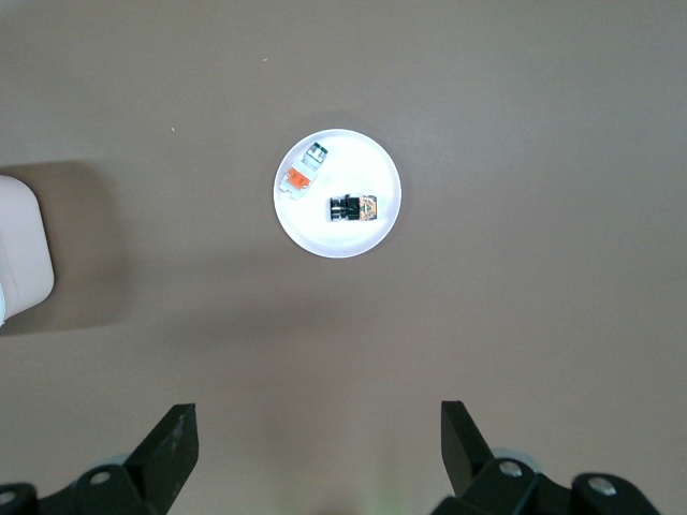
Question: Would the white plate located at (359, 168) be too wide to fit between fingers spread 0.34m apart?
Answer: No

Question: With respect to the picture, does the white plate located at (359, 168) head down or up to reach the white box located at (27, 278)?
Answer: Down

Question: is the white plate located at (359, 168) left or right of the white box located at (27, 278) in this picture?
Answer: Right

